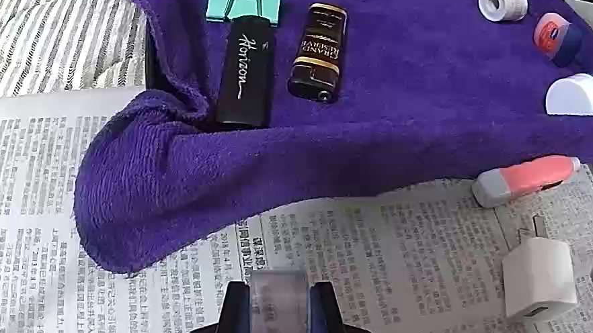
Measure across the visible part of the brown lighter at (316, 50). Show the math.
Actual span: about 2.3 cm
Endpoints: (297, 47), (342, 56)
Span in the image = sqrt((342 - 297)^2 + (56 - 47)^2) = 46 px
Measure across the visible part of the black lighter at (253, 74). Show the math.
Actual span: about 2.4 cm
Endpoints: (222, 70), (273, 77)
Span in the image = sqrt((273 - 222)^2 + (77 - 70)^2) = 51 px
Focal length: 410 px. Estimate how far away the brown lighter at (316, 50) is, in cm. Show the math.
Depth = focal length * actual span / span in the image = 410 * 2.3 / 46 = 20.5 cm
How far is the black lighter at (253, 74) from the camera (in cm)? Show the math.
Depth = focal length * actual span / span in the image = 410 * 2.4 / 51 = 19.3 cm
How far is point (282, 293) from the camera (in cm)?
14.8
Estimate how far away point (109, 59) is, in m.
0.207
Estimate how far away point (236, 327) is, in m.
0.096
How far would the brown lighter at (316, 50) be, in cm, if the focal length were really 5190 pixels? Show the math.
Depth = focal length * actual span / span in the image = 5190 * 2.3 / 46 = 259.5 cm
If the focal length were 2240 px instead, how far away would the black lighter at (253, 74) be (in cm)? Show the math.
Depth = focal length * actual span / span in the image = 2240 * 2.4 / 51 = 105.4 cm
